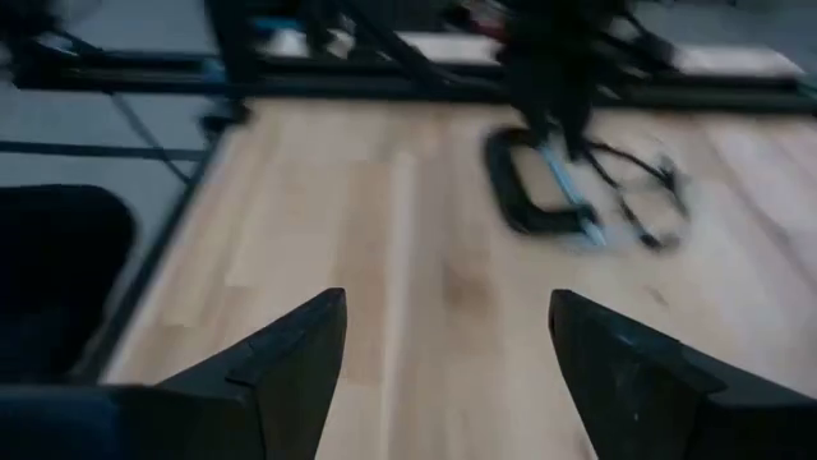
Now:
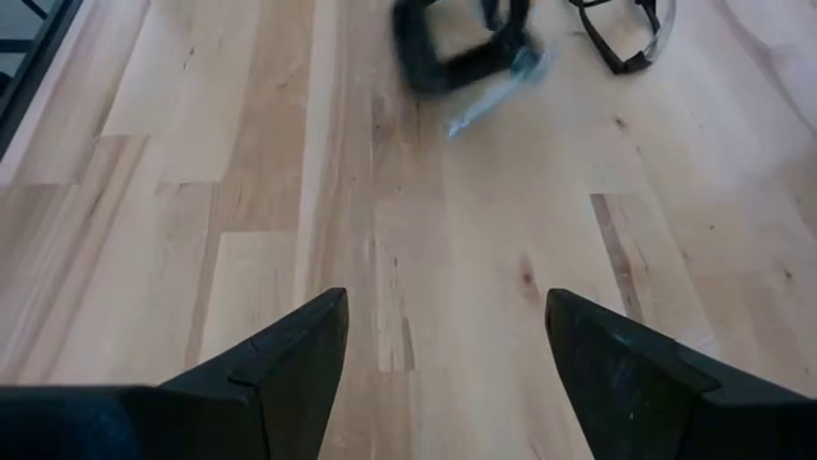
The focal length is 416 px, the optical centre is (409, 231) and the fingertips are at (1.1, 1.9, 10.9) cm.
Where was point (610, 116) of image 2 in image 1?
[647, 287]
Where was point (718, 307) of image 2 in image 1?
out of view
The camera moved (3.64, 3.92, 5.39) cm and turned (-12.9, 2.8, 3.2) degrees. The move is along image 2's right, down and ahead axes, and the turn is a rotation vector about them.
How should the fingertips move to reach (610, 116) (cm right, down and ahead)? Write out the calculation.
Match in image 1: (647, 287)
Lens distortion: small
With the camera's turn undone = (647, 287) rotated by (12.9, -2.8, -3.2) degrees = (620, 180)
Shift in y = 180 - 116 = 64 px
Pixels from centre = 180 - 231 = -51 px
Depth = (focal length * move down - pixels from centre * move ahead) / shift = (416 * 3.92 - (-51) * 5.39) / 64 = (1630.72 - (-274.89)) / 64 = 1905.61 / 64 = 29.8 cm
Right of the camera ≈ 14.5 cm
Down from the camera ≈ -8.3 cm
Offset = (right, down, depth) - fingertips = (14.5, -8.3, 29.8) - (1.1, 1.9, 10.9) = (13.4, -10.2, 18.9) cm
Between the fingers? no
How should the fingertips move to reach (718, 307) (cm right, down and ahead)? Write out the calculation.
Match in image 1: out of view, so can't triangulate
Estimated depth ≈ 22.4 cm
Right of the camera ≈ 16.8 cm
Down from the camera ≈ 4.1 cm
Offset = (right, down, depth) - fingertips = (16.8, 4.1, 22.4) - (1.1, 1.9, 10.9) = (15.7, 2.2, 11.5) cm
Between the fingers? no
